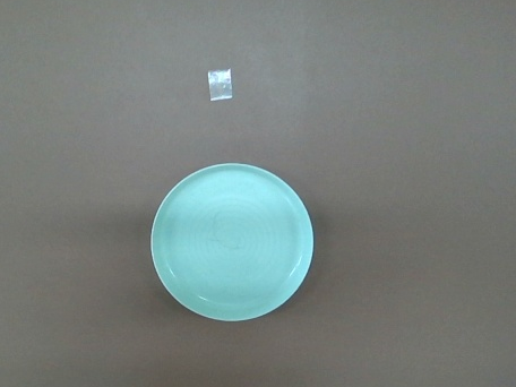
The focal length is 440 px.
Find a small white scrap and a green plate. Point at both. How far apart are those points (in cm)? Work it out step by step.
Small white scrap: at (220, 79), depth ≈ 46.5 cm
Green plate: at (232, 239), depth ≈ 51.1 cm
Gap in the image plane ≈ 16.9 cm
Depth gap = 51.1 − 46.5 = 4.6 cm
Total distance = √(gap in the image plane² + depth gap²) = √(16.9² + 4.6²) = 17.5 cm
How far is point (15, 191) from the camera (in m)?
0.503
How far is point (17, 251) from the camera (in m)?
0.523
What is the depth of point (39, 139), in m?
0.486
